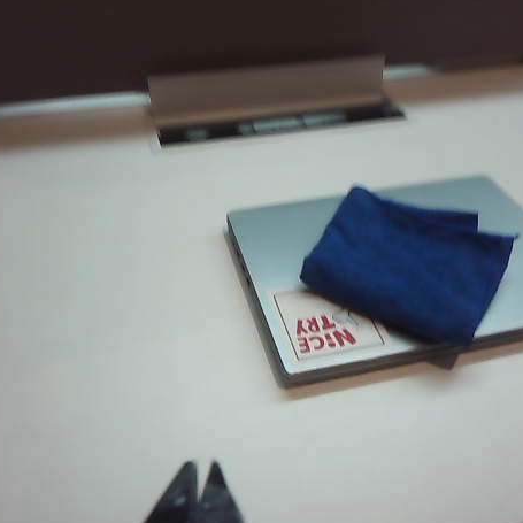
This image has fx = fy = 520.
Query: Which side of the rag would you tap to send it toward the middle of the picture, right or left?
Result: right
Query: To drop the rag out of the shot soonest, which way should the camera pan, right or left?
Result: left
